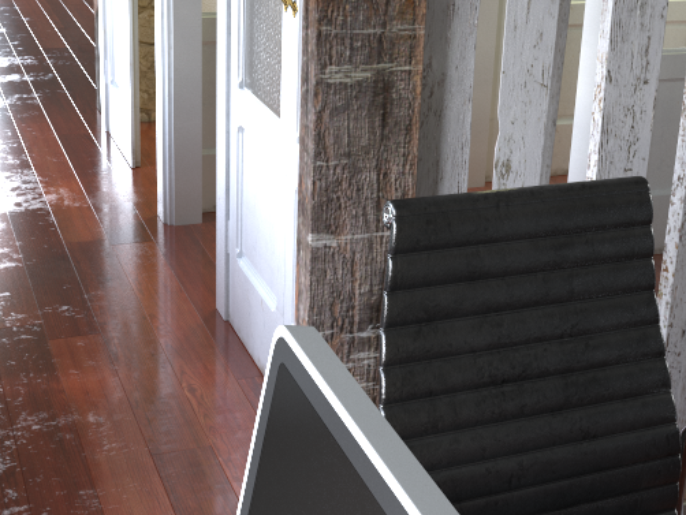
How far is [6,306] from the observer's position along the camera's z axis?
3673 mm

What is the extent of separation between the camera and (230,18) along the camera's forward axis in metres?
3.27

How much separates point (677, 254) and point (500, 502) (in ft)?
2.44

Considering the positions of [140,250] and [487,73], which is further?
[487,73]

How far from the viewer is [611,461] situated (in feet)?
5.87

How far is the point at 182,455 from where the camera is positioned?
2.95m

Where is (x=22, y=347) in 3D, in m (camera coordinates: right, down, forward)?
(-0.87, 0.24, 3.44)

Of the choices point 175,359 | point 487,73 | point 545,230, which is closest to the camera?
point 545,230

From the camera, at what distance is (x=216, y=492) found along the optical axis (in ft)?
9.22

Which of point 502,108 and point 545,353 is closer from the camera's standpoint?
point 545,353

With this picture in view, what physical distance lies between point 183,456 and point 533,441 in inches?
54.4

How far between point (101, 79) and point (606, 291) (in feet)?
12.7

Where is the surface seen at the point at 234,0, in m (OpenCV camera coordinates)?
(-0.29, -0.68, 3.21)

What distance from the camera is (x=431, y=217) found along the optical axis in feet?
5.38

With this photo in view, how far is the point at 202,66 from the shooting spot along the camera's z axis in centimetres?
424

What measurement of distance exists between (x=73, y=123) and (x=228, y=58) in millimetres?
2251

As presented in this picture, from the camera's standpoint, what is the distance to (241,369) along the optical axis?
11.0ft

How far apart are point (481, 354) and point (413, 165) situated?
1.21 ft

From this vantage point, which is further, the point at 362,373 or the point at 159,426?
the point at 159,426

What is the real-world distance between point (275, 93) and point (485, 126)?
1.86m

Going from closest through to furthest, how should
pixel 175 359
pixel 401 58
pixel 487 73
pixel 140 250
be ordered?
pixel 401 58 → pixel 175 359 → pixel 140 250 → pixel 487 73

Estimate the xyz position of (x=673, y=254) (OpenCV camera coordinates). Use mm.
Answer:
(625, -4, 2257)

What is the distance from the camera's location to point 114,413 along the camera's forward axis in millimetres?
3122
